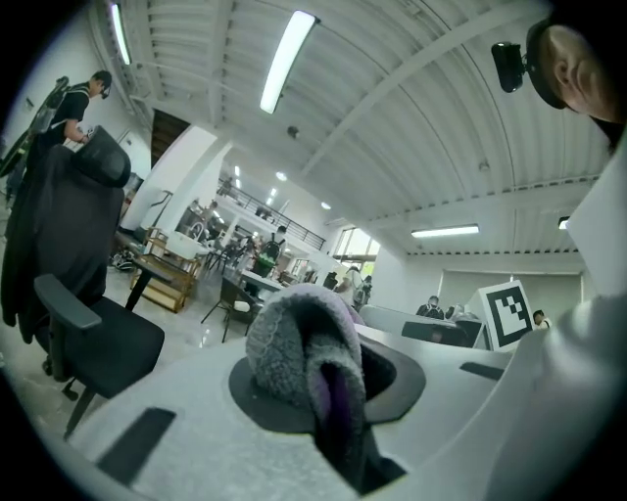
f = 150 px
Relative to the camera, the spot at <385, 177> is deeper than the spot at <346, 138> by 0.38 m.
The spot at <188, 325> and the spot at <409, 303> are 4.78 m apart.
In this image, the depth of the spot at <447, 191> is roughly 1.74 m.
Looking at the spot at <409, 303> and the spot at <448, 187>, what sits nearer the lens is the spot at <448, 187>.
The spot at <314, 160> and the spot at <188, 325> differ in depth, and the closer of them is the spot at <188, 325>.
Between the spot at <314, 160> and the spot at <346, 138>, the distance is 0.63 m.
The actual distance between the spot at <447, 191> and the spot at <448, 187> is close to 0.08 m.
